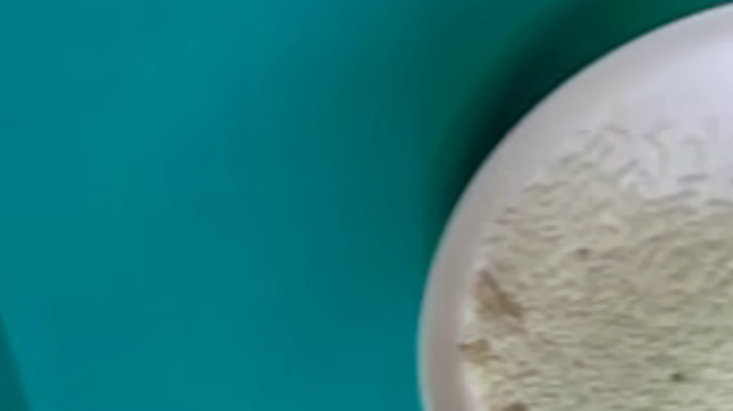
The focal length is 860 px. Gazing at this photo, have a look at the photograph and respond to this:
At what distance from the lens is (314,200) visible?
24.4 centimetres

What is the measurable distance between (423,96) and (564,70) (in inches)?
1.45

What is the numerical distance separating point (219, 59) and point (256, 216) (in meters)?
0.045

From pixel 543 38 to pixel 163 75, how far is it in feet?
0.340

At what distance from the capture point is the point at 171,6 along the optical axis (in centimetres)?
23.7

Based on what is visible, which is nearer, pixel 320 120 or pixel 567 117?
pixel 567 117

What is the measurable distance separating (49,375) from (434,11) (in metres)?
0.172

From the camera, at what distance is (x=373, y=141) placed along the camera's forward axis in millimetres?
235

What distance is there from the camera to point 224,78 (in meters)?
0.240

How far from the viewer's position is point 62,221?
0.266 meters

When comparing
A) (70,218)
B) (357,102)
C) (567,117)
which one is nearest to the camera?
(567,117)

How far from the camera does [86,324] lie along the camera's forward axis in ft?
0.903

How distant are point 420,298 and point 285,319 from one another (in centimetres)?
4.2

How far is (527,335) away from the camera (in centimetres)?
23.1

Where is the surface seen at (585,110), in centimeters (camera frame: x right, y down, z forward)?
(5.4, -2.3, 21.0)

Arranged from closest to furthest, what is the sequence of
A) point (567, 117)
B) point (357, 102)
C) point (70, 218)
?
point (567, 117)
point (357, 102)
point (70, 218)

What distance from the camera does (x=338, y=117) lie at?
23.5 cm

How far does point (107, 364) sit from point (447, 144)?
133 millimetres

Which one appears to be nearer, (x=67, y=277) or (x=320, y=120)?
(x=320, y=120)

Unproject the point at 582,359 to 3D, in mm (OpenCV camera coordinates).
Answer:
(59, 42, 229)

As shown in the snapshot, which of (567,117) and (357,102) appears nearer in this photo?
(567,117)

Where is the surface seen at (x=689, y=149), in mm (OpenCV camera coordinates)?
(79, -14, 207)

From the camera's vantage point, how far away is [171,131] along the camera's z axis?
0.813ft
